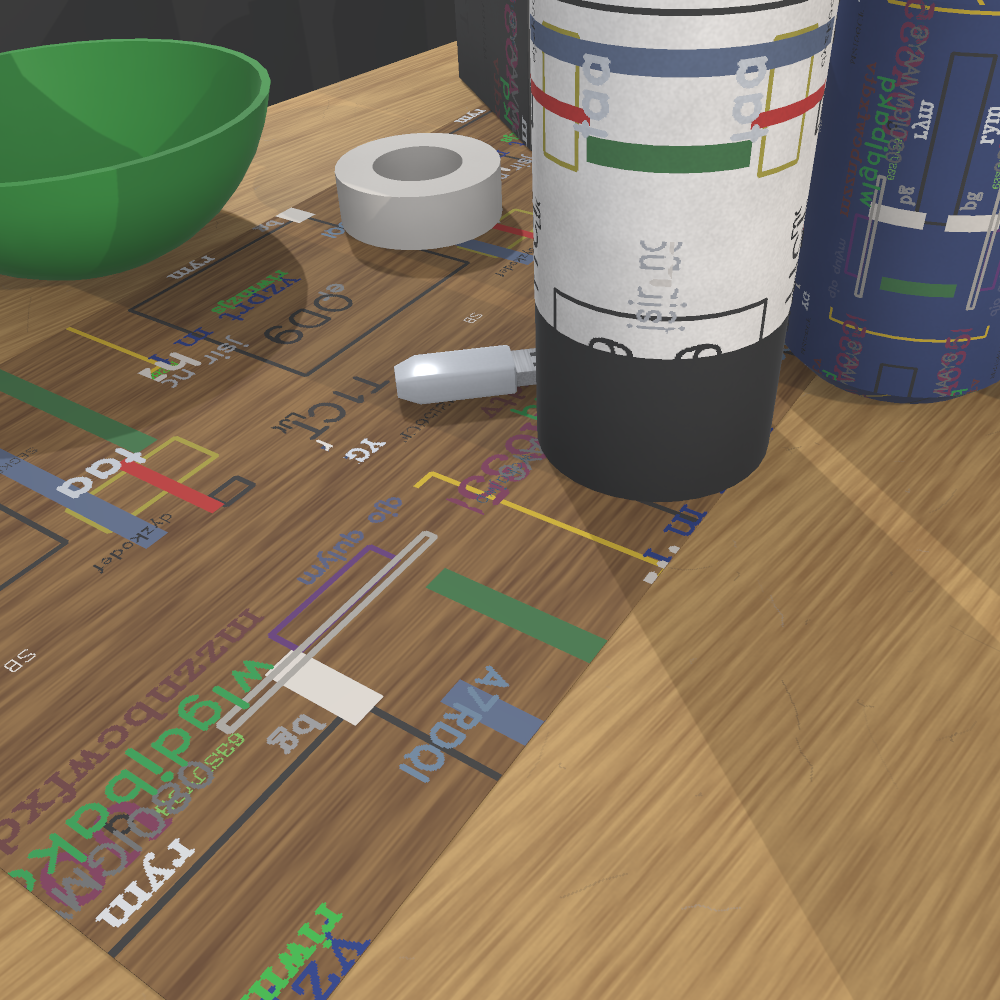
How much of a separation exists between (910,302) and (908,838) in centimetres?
13.3

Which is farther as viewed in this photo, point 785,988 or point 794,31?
point 794,31

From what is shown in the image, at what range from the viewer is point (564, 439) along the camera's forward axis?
9.96 inches

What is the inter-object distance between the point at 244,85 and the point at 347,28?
20.88 inches

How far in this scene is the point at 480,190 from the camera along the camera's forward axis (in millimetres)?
357

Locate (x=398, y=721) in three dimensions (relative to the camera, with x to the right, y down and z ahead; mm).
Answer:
(-20, 43, 202)

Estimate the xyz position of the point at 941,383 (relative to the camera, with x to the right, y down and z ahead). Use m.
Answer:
(0.113, -0.030, 0.267)

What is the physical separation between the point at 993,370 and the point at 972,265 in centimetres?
3.6

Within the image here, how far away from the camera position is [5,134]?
392 mm

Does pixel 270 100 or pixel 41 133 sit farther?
pixel 270 100

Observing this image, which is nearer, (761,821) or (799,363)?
(761,821)

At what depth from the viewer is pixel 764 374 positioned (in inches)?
9.39

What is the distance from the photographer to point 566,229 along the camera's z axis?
218mm

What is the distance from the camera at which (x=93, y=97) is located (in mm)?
402

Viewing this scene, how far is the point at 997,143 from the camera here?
0.227 m

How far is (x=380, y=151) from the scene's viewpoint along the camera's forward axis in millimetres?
380

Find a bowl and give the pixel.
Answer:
[112, 125]
